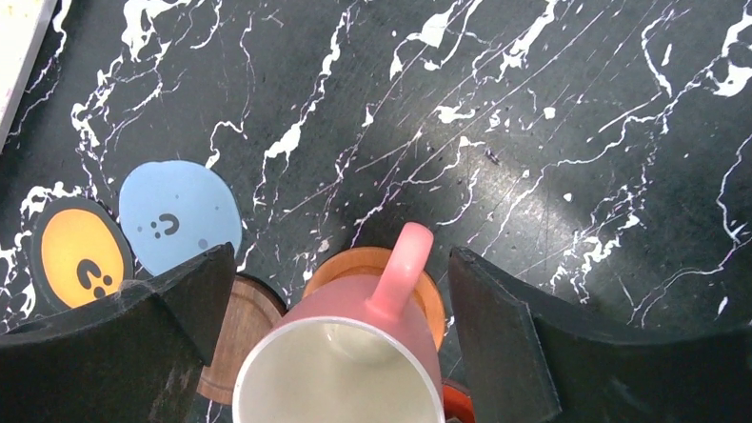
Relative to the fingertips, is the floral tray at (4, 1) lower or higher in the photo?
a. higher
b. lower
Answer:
a.
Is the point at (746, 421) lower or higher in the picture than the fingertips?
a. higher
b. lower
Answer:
b.
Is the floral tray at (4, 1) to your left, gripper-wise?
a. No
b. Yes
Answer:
b.
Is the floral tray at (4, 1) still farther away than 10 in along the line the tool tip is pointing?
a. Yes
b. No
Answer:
b.
